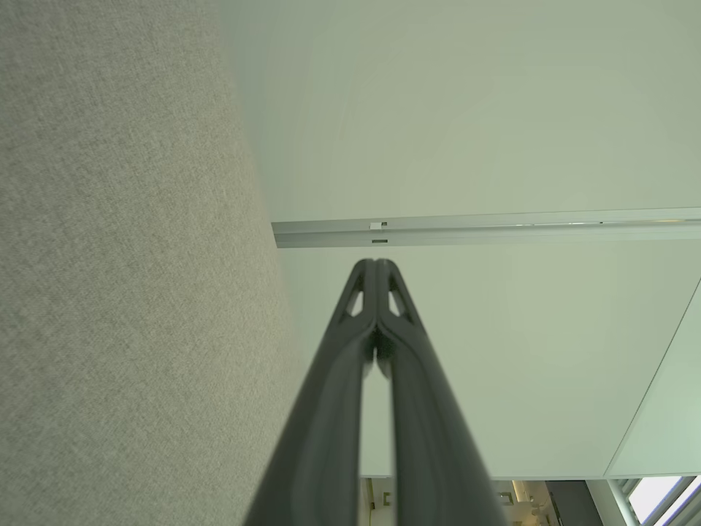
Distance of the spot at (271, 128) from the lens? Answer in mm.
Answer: The camera is 662mm from the spot at (271, 128).
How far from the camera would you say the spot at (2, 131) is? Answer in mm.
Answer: 130mm.
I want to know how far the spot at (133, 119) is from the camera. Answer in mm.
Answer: The camera is 198mm from the spot at (133, 119).
